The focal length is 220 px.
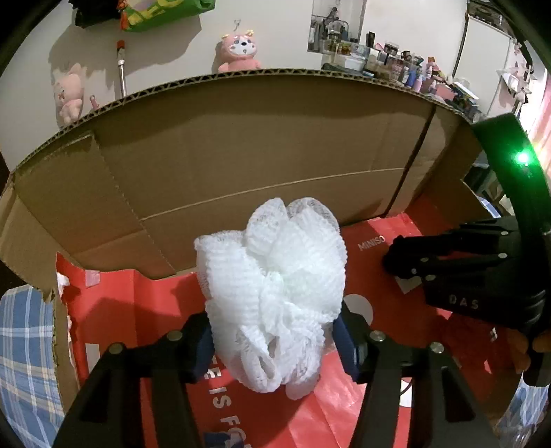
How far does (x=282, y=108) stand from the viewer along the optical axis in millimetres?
91

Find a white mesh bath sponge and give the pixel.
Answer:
(275, 288)

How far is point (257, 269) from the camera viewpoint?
0.281 ft

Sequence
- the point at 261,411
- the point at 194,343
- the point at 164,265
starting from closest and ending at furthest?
the point at 194,343 < the point at 261,411 < the point at 164,265

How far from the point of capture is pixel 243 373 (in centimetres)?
8.0

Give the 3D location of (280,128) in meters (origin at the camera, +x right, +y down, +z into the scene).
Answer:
(0.003, -0.048, 0.100)

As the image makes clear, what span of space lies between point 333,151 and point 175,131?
0.089 metres

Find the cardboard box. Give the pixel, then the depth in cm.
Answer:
(240, 155), 10.3 cm

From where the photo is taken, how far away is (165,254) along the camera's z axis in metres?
0.136

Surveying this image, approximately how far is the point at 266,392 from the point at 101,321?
116 mm

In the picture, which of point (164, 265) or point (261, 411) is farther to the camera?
point (164, 265)

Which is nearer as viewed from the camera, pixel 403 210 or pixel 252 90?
pixel 252 90

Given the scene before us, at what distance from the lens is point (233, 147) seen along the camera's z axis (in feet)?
0.323

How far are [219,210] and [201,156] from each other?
4.0cm

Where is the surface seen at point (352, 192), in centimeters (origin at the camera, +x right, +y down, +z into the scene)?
(6.1, -2.5, 16.2)

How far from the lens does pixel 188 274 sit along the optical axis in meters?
0.160

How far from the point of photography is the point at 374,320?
0.480 ft

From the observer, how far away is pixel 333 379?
117 mm

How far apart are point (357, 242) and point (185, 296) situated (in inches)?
6.27
